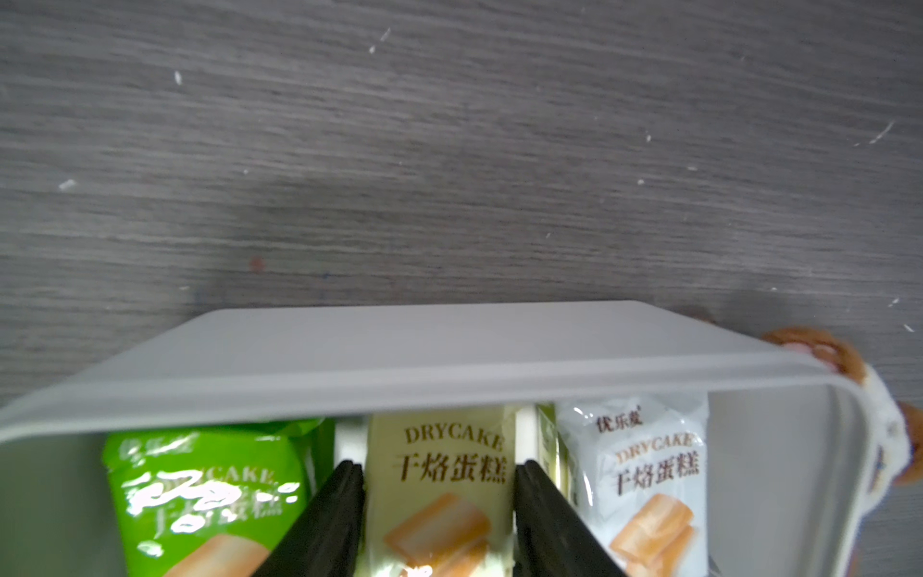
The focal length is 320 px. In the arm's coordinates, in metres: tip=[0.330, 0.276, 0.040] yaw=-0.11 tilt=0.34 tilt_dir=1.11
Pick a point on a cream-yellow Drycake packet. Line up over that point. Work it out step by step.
Cream-yellow Drycake packet: pixel (438, 503)
Going straight down, the gripper lands at: (451, 474)
Error right in the image ≈ -0.005 m
Error up in the image ≈ 0.011 m (measured parallel to the ground, though from here the point appears below the landing spot)
Image right, in the arm's axes = (cos(yaw), sin(yaw)) = (cos(-0.11), sin(-0.11)) = (0.994, -0.110)
Image up, in the arm's axes = (-sin(yaw), cos(yaw)) = (0.110, 0.994)
Move = error right × image right + error up × image up = -0.005 × (0.994, -0.110) + 0.011 × (0.110, 0.994) = (-0.004, 0.011) m
New position = tip + move = (0.330, 0.276) + (-0.004, 0.011) = (0.326, 0.287) m
Length of the move = √((-0.004)² + 0.011²) = 0.012 m
Already lined up (within 0.02 m)? 0.012 < 0.02, so yes
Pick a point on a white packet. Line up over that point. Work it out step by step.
White packet: pixel (645, 479)
Going straight down, the gripper lands at: (451, 474)
Error right in the image ≈ 0.059 m
Error up in the image ≈ -0.003 m
Image right, in the arm's axes = (cos(yaw), sin(yaw)) = (cos(-0.11), sin(-0.11)) = (0.994, -0.110)
Image up, in the arm's axes = (-sin(yaw), cos(yaw)) = (0.110, 0.994)
Move = error right × image right + error up × image up = 0.059 × (0.994, -0.110) + (-0.003) × (0.110, 0.994) = (0.058, -0.009) m
New position = tip + move = (0.330, 0.276) + (0.058, -0.009) = (0.388, 0.267) m
Length of the move = √(0.058² + (-0.009)²) = 0.059 m
Already lined up (within 0.02 m)? 0.059 ≥ 0.02, so no
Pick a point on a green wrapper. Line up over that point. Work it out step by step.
Green wrapper: pixel (210, 494)
Going straight down, the gripper lands at: (451, 474)
Error right in the image ≈ -0.058 m
Error up in the image ≈ 0.008 m (measured parallel to the ground, though from here the point appears below the landing spot)
Image right, in the arm's axes = (cos(yaw), sin(yaw)) = (cos(-0.11), sin(-0.11)) = (0.994, -0.110)
Image up, in the arm's axes = (-sin(yaw), cos(yaw)) = (0.110, 0.994)
Move = error right × image right + error up × image up = -0.058 × (0.994, -0.110) + 0.008 × (0.110, 0.994) = (-0.057, 0.014) m
New position = tip + move = (0.330, 0.276) + (-0.057, 0.014) = (0.273, 0.290) m
Length of the move = √((-0.057)² + 0.014²) = 0.059 m
Already lined up (within 0.02 m)? 0.059 ≥ 0.02, so no
